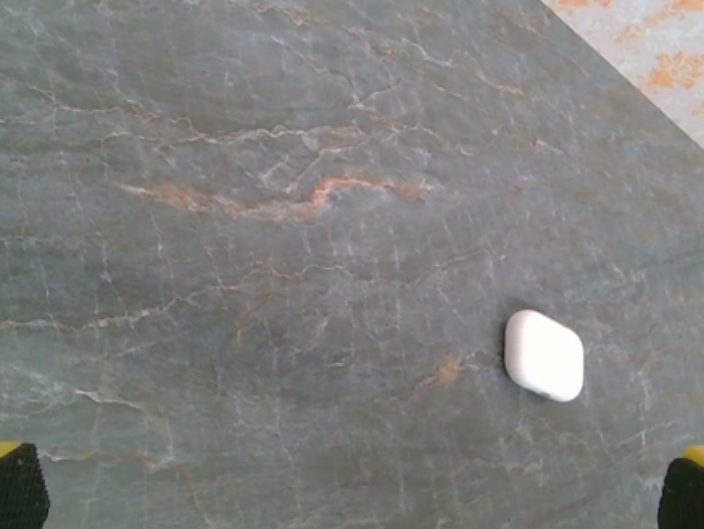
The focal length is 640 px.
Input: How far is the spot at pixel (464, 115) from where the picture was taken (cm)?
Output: It's about 40.6 cm away.
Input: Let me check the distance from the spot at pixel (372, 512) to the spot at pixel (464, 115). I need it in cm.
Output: It's about 24.8 cm.
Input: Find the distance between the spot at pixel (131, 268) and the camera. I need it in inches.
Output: 9.3 in.
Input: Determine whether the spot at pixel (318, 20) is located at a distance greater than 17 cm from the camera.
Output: Yes
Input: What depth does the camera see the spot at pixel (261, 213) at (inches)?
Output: Looks like 11.1 in.
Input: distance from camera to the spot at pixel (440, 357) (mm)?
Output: 332 mm.
